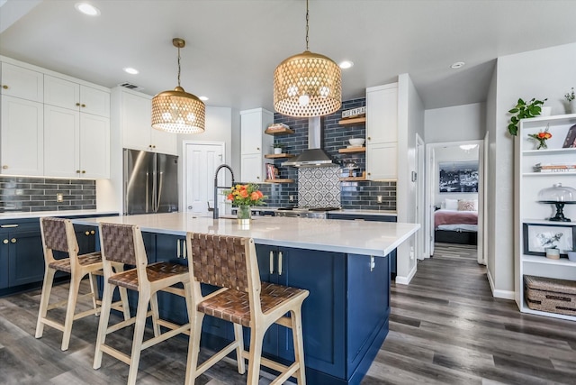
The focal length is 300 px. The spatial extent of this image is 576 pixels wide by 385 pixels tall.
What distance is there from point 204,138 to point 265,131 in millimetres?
1051

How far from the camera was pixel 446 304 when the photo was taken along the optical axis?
311 cm

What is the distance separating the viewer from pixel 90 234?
3.93 metres

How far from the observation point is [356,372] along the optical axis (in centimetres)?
174

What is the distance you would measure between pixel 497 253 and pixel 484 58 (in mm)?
2146

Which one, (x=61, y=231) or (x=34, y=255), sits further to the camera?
(x=34, y=255)

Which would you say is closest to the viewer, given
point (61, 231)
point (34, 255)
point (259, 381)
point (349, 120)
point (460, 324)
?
point (259, 381)

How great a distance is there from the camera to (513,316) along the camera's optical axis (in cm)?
282

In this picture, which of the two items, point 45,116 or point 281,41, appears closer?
point 281,41

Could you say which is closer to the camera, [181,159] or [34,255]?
[34,255]

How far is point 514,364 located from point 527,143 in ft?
7.20

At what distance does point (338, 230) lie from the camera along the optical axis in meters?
1.94

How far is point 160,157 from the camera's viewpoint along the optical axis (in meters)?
4.76

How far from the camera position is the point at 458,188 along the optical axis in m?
8.45

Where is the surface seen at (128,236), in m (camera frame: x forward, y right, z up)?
(1.81, -0.96, -0.26)

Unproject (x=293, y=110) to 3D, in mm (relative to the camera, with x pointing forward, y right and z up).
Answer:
(2309, 45, 626)

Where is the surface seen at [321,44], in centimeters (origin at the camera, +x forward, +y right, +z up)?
(303, 34, 148)

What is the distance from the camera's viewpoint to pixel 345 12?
2477mm

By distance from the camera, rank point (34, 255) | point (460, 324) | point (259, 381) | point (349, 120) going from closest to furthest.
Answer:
point (259, 381)
point (460, 324)
point (34, 255)
point (349, 120)

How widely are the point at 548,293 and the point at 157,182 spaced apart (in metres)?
4.93

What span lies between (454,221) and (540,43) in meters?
4.88

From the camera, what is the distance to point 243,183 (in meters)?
5.40

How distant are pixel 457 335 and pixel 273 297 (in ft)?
5.78
